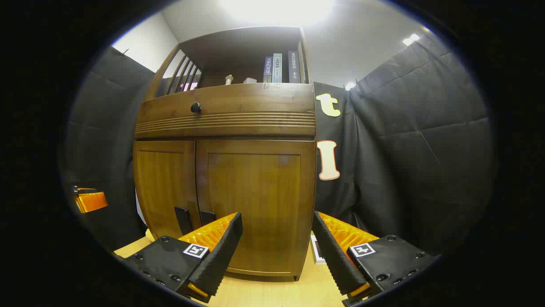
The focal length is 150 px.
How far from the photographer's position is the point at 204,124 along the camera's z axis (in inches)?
11.70

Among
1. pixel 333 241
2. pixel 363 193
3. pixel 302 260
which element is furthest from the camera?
pixel 363 193

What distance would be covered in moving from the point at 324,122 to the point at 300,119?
0.935m

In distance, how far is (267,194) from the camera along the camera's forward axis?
290mm

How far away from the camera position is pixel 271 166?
0.292 metres

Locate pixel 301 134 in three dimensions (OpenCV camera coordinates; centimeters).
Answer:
(6.0, -4.4, 28.7)

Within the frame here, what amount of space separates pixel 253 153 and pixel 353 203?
96.4 cm

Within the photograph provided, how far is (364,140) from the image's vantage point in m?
0.848

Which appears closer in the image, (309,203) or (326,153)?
(309,203)

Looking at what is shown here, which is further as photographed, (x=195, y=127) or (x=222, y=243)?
(x=195, y=127)

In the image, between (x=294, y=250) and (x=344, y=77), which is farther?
(x=344, y=77)

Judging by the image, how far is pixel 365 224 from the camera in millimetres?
717

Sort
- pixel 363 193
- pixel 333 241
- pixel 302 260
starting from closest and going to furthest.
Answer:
pixel 333 241
pixel 302 260
pixel 363 193

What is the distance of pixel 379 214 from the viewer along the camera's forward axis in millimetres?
632

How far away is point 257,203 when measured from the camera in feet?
0.954

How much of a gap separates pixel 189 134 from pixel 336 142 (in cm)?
106.0

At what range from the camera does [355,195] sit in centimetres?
88.4

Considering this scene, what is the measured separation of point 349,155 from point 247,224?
3.168 feet

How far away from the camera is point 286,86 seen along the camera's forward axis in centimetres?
29.2

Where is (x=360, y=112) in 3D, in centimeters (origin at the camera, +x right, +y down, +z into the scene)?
(64.4, -34.5, 86.9)

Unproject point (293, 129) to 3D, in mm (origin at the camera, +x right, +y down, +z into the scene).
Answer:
(44, -55, 287)

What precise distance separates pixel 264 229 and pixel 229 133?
25.8cm

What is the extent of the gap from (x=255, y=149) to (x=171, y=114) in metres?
0.266
